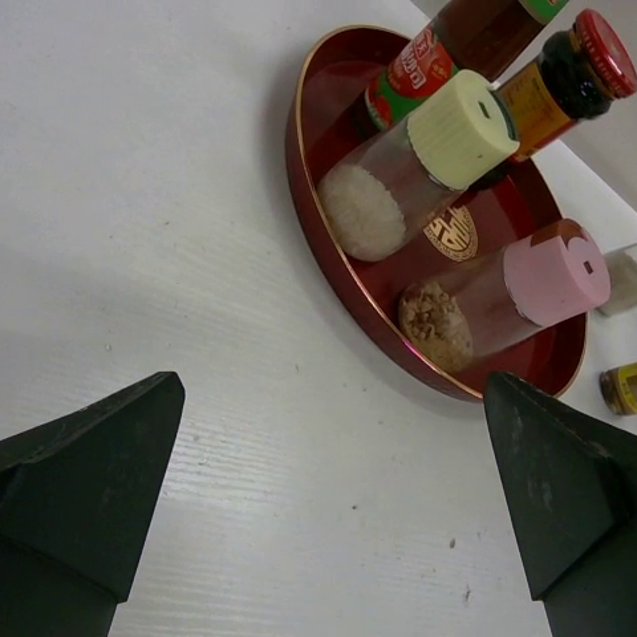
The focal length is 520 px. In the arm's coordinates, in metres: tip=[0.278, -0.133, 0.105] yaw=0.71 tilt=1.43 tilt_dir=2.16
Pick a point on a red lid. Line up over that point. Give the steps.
Red lid: pixel (609, 56)
Where the gripper would land: (190, 452)
Gap right in the picture ~ 0.176 m
Gap up in the picture ~ 0.254 m
Picture right, in the arm's axes = (cos(yaw), sin(yaw)) = (cos(0.71), sin(0.71)) = (0.758, 0.652)
Picture up, in the arm's axes = (-sin(yaw), cos(yaw)) = (-0.652, 0.758)
Move = gap right * picture right + gap up * picture up = 0.176 * (0.758, 0.652) + 0.254 * (-0.652, 0.758) = (-0.032, 0.307) m
Target = tip + move = (0.278, -0.133) + (-0.032, 0.307) = (0.246, 0.174) m
Distance to move = sqrt((-0.032)**2 + 0.307**2) = 0.309 m
Lined up to begin with (within 0.02 m)? 0.309 >= 0.02, so no
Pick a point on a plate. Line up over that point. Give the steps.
Plate: pixel (352, 53)
Where the gripper would land: (190, 452)
Gap right in the picture ~ 0.067 m
Gap up in the picture ~ 0.301 m
Picture right, in the arm's axes = (cos(yaw), sin(yaw)) = (cos(0.71), sin(0.71)) = (0.758, 0.652)
Picture up, in the arm's axes = (-sin(yaw), cos(yaw)) = (-0.652, 0.758)
Move = gap right * picture right + gap up * picture up = 0.067 * (0.758, 0.652) + 0.301 * (-0.652, 0.758) = (-0.145, 0.272) m
Target = tip + move = (0.278, -0.133) + (-0.145, 0.272) = (0.133, 0.139) m
Distance to move = sqrt((-0.145)**2 + 0.272**2) = 0.308 m
Lined up to begin with (within 0.02 m)? 0.308 >= 0.02, so no
